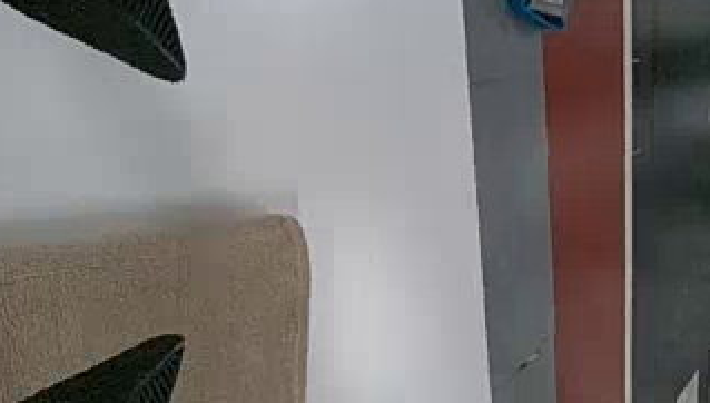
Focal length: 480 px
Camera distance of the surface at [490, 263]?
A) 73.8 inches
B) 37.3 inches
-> A
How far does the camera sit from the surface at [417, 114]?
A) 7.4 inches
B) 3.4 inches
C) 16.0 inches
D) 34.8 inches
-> C
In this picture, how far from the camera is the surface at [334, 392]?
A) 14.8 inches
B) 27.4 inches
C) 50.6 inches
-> A
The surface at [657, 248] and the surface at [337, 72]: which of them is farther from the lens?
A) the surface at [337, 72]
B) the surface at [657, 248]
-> B
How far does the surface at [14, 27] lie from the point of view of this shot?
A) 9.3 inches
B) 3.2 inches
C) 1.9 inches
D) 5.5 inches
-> A
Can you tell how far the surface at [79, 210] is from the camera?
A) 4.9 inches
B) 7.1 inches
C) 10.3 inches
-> C
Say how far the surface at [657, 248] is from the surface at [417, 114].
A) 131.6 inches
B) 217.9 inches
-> A
